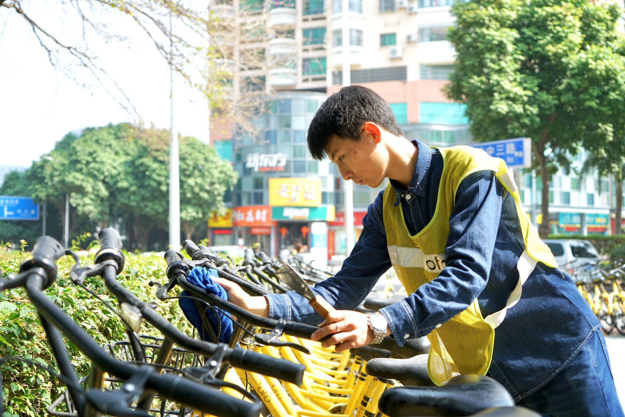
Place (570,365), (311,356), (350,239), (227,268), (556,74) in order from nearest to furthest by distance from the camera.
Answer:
(570,365), (227,268), (311,356), (350,239), (556,74)

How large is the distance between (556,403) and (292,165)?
31.0 m

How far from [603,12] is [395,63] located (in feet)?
64.2

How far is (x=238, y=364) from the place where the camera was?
1.01 metres

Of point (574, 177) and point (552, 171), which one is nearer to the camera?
point (552, 171)

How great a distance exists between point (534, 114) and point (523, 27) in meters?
2.79

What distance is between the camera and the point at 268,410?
80.7 inches

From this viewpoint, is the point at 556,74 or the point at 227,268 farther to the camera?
the point at 556,74

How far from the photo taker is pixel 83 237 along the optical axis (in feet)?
12.9

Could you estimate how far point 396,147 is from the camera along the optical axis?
5.46 ft

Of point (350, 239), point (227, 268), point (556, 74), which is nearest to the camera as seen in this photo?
point (227, 268)

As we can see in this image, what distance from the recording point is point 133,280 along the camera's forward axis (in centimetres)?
298

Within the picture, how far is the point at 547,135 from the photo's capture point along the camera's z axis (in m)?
15.5

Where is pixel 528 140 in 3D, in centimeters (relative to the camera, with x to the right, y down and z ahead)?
(471, -149, 1145)

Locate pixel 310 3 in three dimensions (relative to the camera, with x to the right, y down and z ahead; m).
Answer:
(-0.15, -14.27, 36.50)

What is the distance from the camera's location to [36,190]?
104ft

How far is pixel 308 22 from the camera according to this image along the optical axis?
3638cm

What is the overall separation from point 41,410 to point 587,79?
15.6 meters

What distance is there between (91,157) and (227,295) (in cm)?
3202

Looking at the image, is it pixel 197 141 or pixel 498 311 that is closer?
pixel 498 311

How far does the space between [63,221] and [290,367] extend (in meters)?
35.5

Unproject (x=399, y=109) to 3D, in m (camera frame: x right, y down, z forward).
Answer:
(5.46, -6.18, 32.78)

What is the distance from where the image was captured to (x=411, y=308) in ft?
4.49
